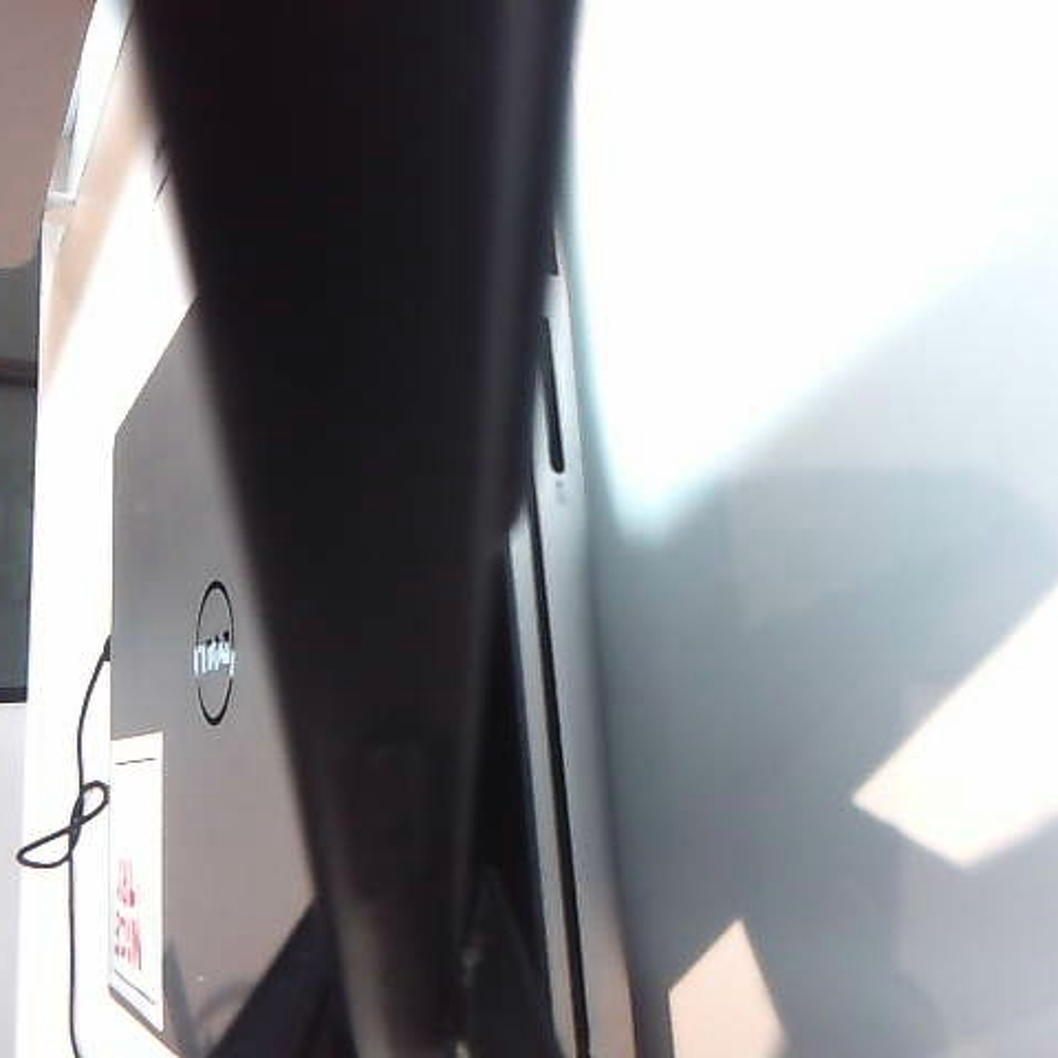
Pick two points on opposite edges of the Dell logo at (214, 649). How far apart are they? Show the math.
True size ≈ 3.8 cm
Edge pixels: (214, 580), (214, 724)
Size in the image = 724 − 580 = 144 px
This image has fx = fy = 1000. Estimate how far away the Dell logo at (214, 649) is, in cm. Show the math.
Depth = focal length × true size ÷ size in the image = 1000 × 3.8 ÷ 144 = 26.4 cm
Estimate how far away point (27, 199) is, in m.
0.750
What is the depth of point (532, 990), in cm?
8.0
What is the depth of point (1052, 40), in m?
0.098
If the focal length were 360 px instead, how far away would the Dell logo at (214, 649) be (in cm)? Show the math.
Depth = focal length × true size ÷ size in the image = 360 × 3.8 ÷ 144 = 9.5 cm
